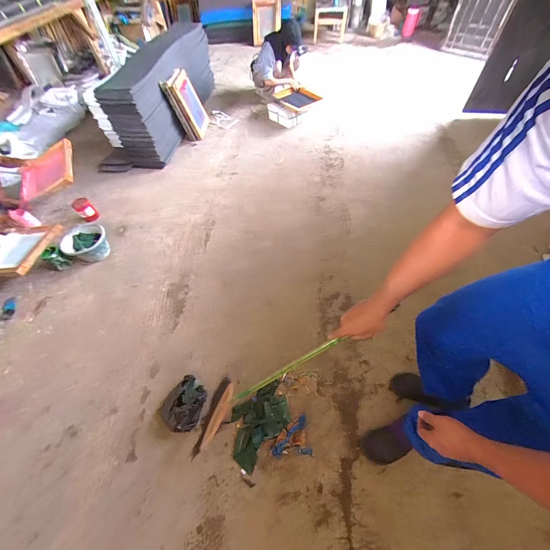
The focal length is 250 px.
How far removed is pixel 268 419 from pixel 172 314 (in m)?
0.718

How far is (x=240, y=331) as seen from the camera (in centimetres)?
135.0

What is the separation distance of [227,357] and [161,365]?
0.311 m

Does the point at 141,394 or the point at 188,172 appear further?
the point at 188,172

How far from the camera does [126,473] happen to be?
0.985 m

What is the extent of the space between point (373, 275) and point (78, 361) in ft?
5.300

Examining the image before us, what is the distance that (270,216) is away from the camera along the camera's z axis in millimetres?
1676

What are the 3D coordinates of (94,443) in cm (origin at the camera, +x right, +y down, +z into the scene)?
(-74.9, 69.7, 104.7)

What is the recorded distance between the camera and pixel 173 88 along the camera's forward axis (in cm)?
190.2

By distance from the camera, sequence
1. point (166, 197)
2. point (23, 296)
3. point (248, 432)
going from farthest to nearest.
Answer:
point (166, 197) → point (23, 296) → point (248, 432)

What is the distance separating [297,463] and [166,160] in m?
2.157

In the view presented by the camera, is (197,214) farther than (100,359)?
Yes

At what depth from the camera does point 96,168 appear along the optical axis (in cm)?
185.0

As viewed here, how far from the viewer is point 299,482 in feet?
3.106

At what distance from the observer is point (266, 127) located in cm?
218.8

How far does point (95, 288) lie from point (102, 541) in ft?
3.621

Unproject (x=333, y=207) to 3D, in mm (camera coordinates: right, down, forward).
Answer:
(386, -443, 1666)

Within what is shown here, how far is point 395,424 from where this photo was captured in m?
1.024

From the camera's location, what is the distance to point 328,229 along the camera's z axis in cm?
157.7

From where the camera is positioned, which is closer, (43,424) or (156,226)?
(43,424)

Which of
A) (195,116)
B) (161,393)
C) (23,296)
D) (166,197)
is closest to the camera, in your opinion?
(161,393)

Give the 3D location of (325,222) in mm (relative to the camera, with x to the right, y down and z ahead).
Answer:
(320, -331, 1601)

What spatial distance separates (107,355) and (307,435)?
99.8 centimetres
